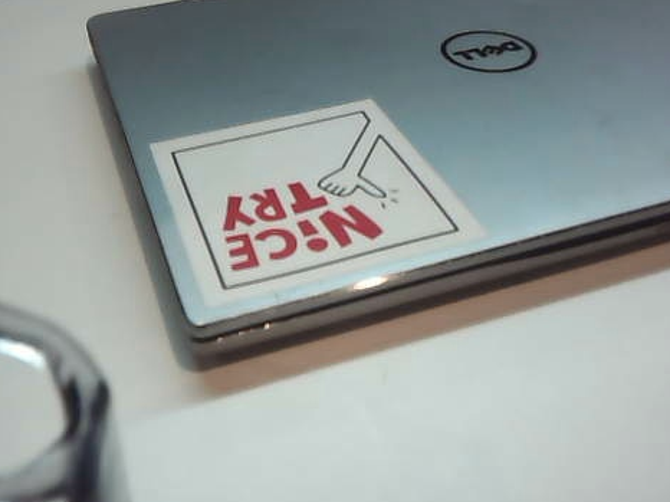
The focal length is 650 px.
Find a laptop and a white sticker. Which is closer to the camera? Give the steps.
Laptop: at (404, 135), depth ≈ 24.0 cm
White sticker: at (289, 200), depth ≈ 21.7 cm
Compare the depths: 21.7 < 24.0
Answer: white sticker
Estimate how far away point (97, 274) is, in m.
0.226
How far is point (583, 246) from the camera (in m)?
0.209
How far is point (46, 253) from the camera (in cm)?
23.5
